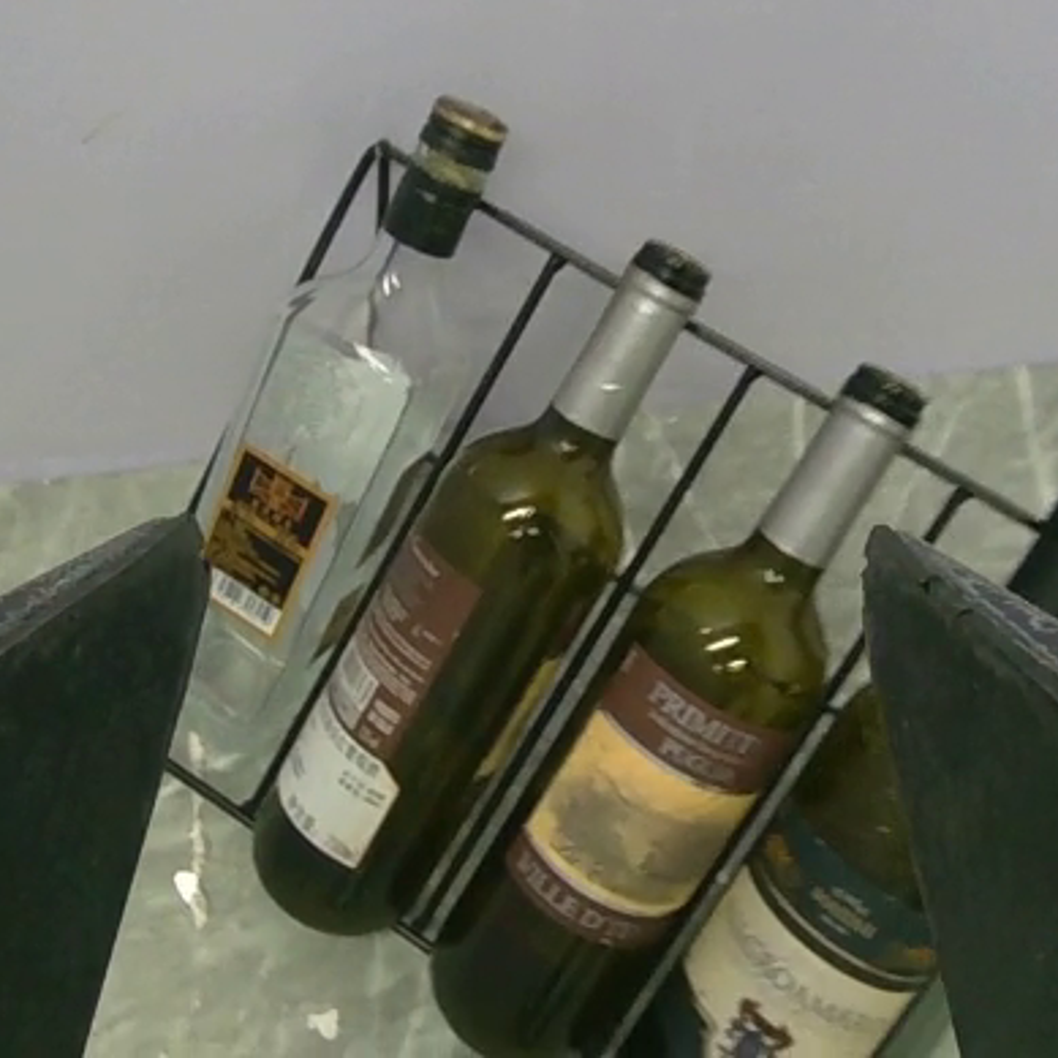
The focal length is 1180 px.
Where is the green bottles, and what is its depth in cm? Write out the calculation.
Pixel: (708, 705)
Endpoints: (613, 670), (781, 770)
Size in pixels = √((781 − 613)² + (770 − 670)²) = 196 px
True size ≈ 6.8 cm
Distance = focal length × true size ÷ size in pixels = 1180 × 6.8 ÷ 196 = 40.9 cm
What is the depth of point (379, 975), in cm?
48.5
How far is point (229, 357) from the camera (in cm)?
54.9
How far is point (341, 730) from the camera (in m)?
0.435
